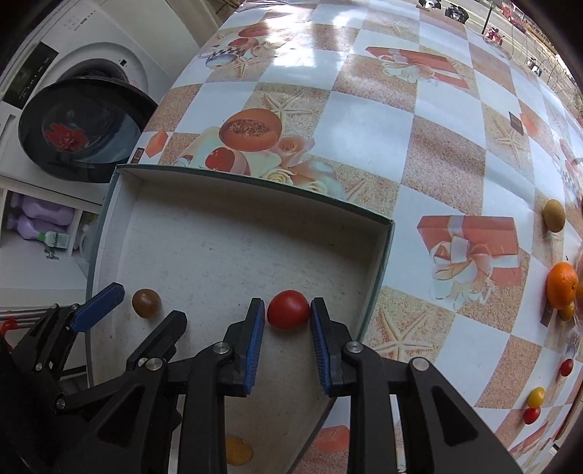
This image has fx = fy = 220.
**Question:** How far is the spot at pixel (197, 179) from where the picture was taken?
**Answer:** 5.1 inches or so.

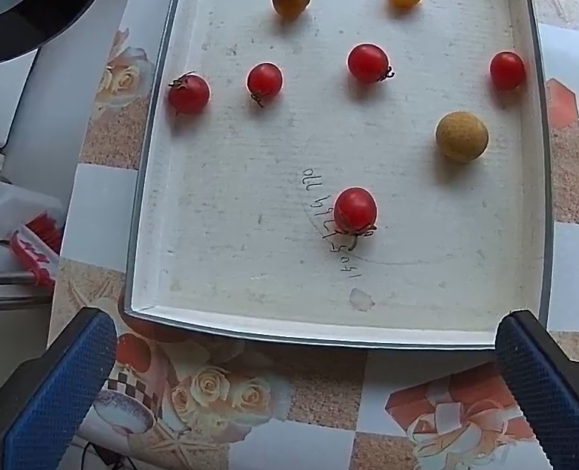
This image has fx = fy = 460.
**Question:** How far is the spot at pixel (571, 324) from where the picture was taken?
**Answer:** 8.7 inches or so.

